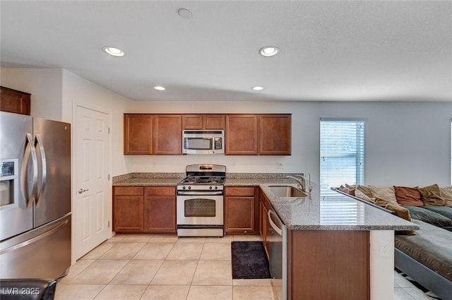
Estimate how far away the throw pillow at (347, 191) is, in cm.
344.8
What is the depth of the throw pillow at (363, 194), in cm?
346.7
